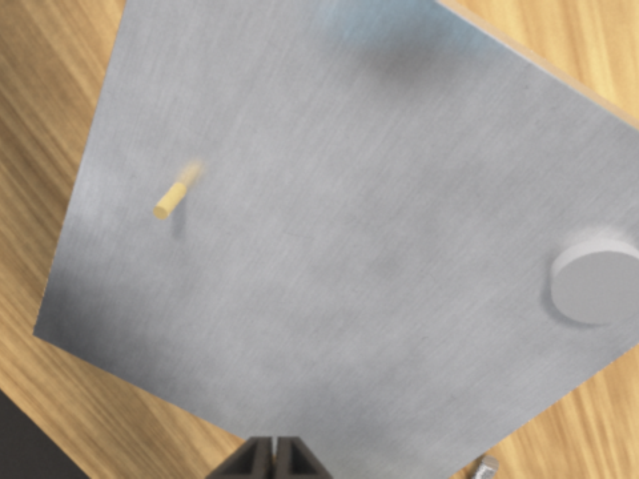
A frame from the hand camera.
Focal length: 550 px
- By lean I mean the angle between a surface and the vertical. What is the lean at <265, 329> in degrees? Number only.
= 90
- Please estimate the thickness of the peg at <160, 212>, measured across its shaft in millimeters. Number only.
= 5
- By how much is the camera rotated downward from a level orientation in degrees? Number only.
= 54
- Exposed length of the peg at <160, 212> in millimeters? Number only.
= 16
